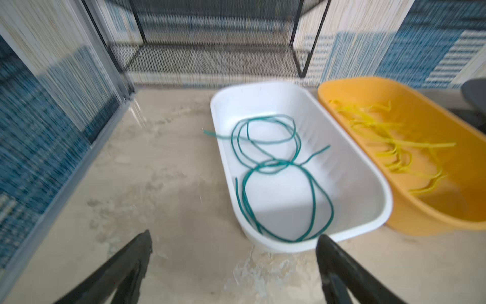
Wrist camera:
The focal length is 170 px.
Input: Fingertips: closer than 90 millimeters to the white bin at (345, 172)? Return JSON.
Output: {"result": false}
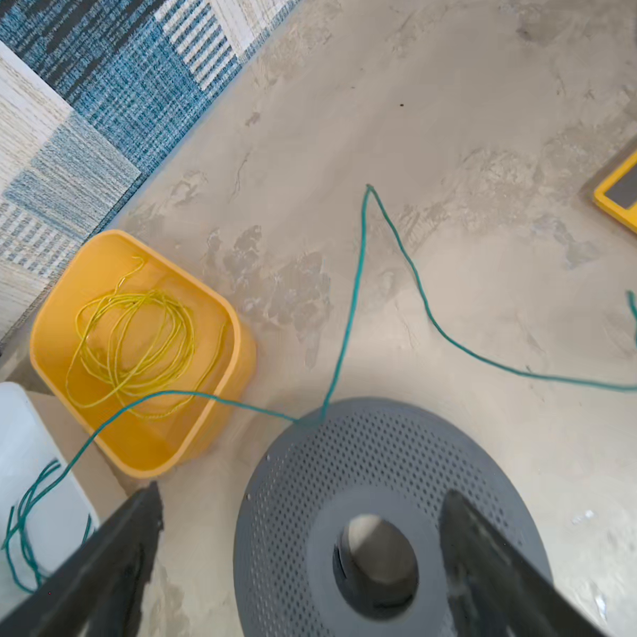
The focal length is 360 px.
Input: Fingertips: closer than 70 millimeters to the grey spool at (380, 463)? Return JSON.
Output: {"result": false}
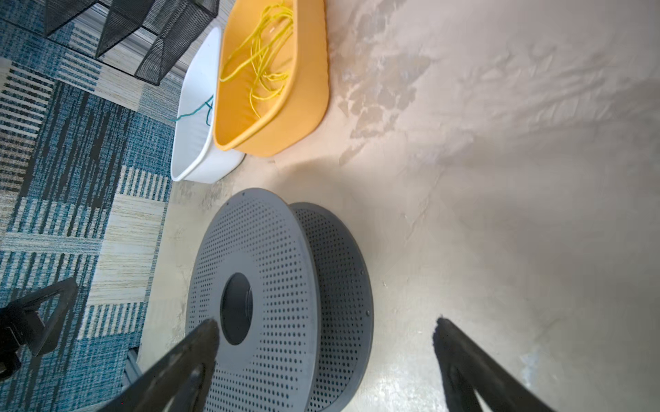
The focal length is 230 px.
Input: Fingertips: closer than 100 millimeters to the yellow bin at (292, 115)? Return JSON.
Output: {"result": false}
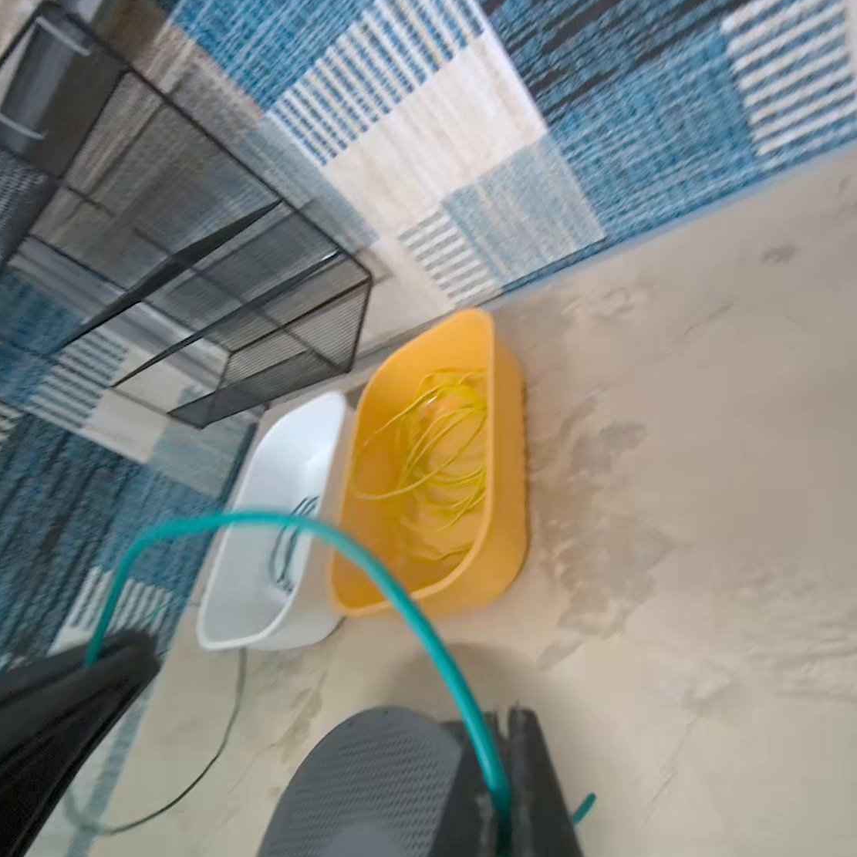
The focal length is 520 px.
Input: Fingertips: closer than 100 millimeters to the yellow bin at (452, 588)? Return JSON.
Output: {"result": false}
